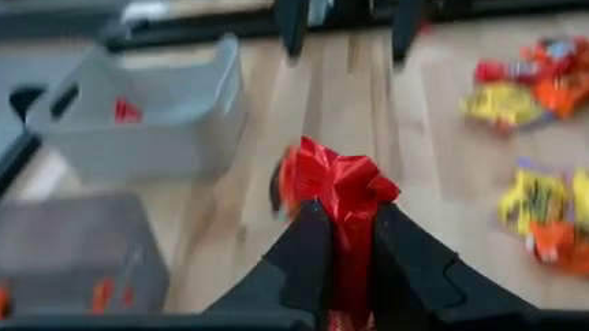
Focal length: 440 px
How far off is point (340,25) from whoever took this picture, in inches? 23.5 inches
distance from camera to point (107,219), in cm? 34.7 centimetres
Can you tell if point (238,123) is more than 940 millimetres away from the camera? no
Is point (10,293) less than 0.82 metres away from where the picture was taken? yes
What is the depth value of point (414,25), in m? 0.171 metres
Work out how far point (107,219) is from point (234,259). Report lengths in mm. 104 millimetres
